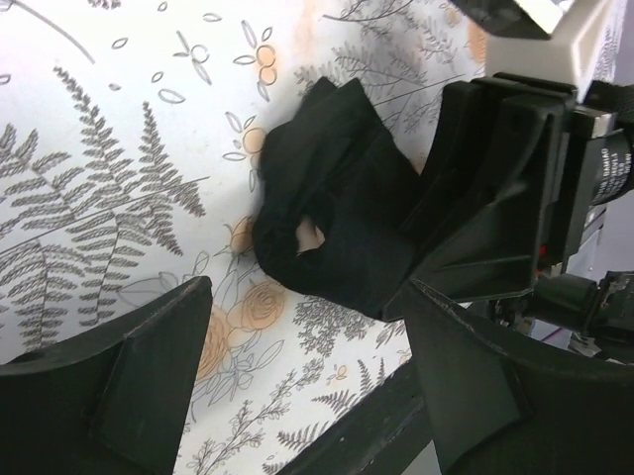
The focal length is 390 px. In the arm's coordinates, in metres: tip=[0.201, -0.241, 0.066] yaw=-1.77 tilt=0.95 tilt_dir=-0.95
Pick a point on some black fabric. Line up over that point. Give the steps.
Black fabric: pixel (333, 167)
Going straight down, the gripper lands at: (236, 261)
Offset right in the image: about 0.047 m
Offset up in the image: about 0.043 m
Image right, in the arm's axes = (cos(yaw), sin(yaw)) = (cos(-1.77), sin(-1.77)) = (-0.198, -0.980)
Image up, in the arm's axes = (-sin(yaw), cos(yaw)) = (0.980, -0.198)
Move = offset right * image right + offset up * image up = 0.047 * (-0.198, -0.980) + 0.043 * (0.980, -0.198) = (0.033, -0.055) m
New position = tip + move = (0.201, -0.241) + (0.033, -0.055) = (0.234, -0.296) m
Distance to move = sqrt(0.033^2 + (-0.055)^2) = 0.064 m
Lined up already (within 0.02 m)? 0.064 >= 0.02, so no
